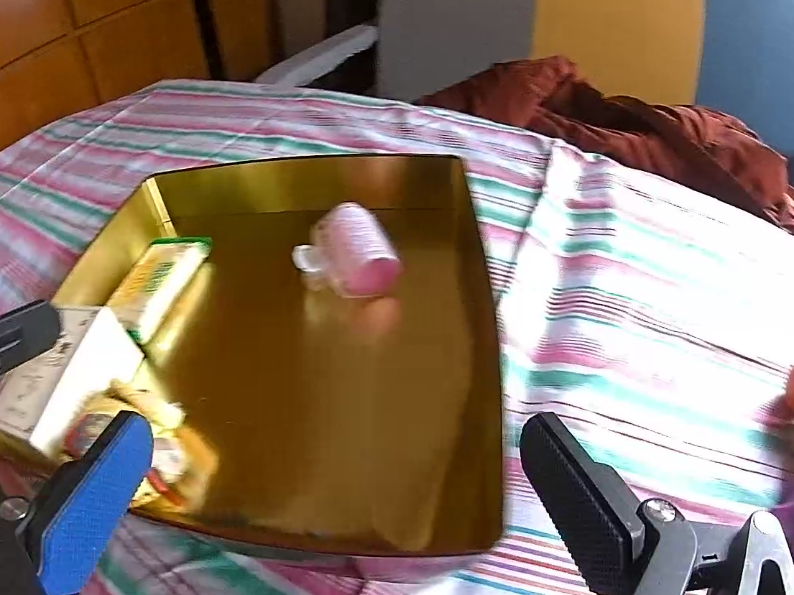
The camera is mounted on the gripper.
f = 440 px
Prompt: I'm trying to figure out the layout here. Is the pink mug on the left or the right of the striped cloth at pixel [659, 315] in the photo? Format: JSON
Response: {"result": "left"}

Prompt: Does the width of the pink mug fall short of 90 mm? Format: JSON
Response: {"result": true}

